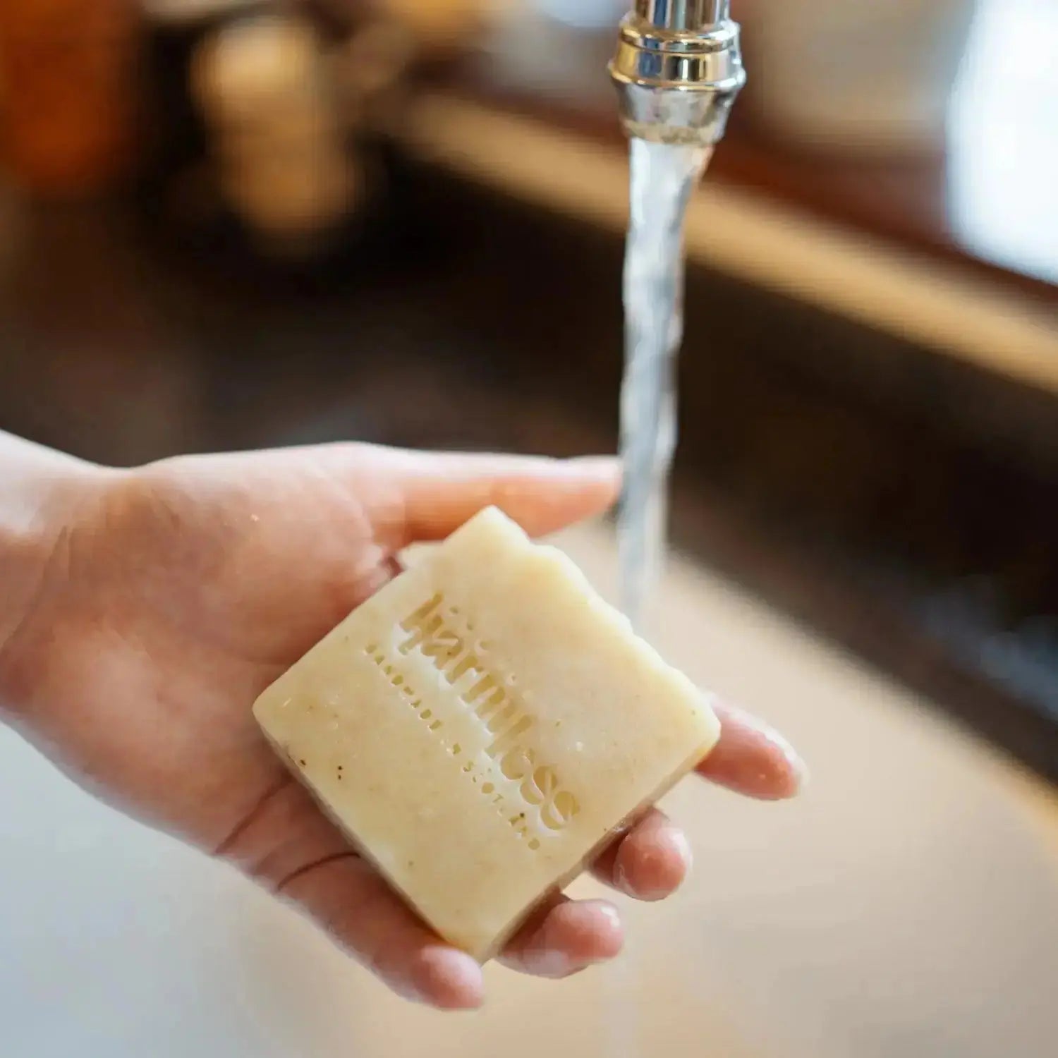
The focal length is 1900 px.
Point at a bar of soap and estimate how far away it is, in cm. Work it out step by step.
Location: (486, 727)
Opposite edges: (298, 774), (685, 679)
Span in pixels = sqrt((685 - 298)**2 + (774 - 679)**2) = 398 px
Actual span ~ 8.0 cm
Depth = focal length * actual span / span in pixels = 1900 * 8.0 / 398 = 38.2 cm
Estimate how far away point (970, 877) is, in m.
0.462
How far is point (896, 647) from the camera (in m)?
0.508
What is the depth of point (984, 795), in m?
0.473
